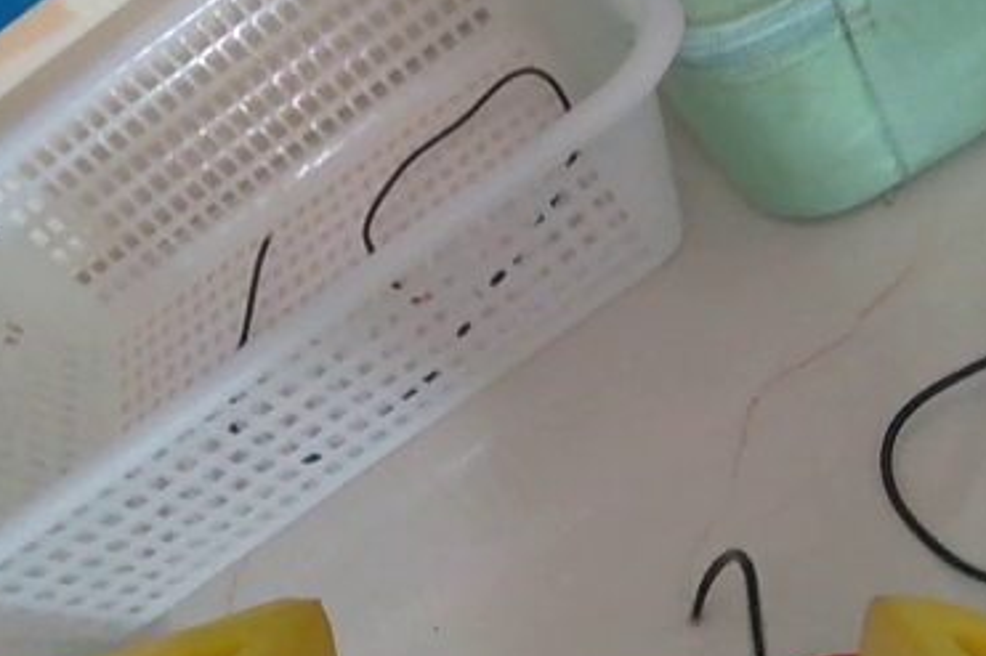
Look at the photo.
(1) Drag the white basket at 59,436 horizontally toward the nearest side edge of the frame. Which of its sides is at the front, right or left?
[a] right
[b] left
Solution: [b] left
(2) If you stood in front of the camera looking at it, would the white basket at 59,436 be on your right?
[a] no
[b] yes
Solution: [b] yes
